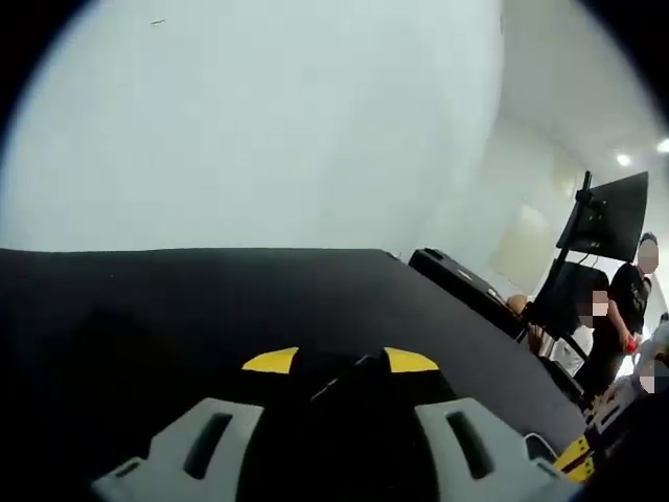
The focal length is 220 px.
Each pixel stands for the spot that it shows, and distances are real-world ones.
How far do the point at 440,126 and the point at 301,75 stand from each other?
18.10 inches

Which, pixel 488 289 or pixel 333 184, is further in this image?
pixel 488 289

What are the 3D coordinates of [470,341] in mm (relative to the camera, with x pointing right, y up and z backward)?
(200, -136, -272)

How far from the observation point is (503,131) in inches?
63.06

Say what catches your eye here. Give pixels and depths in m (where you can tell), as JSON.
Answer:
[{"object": "black box", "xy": [460, 278], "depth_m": 0.955}, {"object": "person", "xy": [628, 298]}, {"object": "stand", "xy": [564, 232]}]

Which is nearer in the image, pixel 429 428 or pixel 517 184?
pixel 429 428

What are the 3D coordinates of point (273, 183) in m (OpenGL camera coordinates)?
(-0.069, 0.071, -0.213)

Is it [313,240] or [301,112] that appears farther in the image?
[313,240]

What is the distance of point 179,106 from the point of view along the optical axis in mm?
98

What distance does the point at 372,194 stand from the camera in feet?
1.274

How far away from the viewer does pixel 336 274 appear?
266mm

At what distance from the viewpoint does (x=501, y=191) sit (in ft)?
5.563

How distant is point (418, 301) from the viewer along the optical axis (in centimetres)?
32.2

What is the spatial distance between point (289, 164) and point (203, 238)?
0.115 m

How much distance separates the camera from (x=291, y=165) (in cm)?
21.7

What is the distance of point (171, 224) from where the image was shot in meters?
0.145

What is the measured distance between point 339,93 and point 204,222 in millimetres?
196
